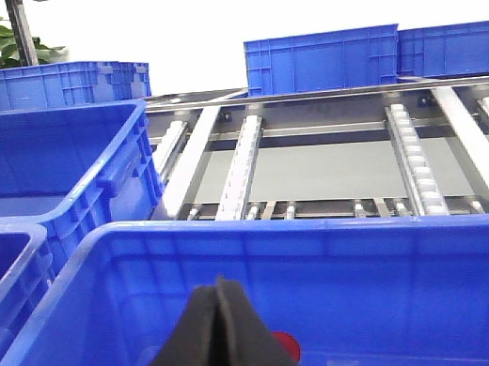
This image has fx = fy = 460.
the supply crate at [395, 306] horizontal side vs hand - Right.
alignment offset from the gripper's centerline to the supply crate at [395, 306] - Right 16.1 centimeters, then down 16.5 centimeters.
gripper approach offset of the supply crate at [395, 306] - 24.4 centimeters.
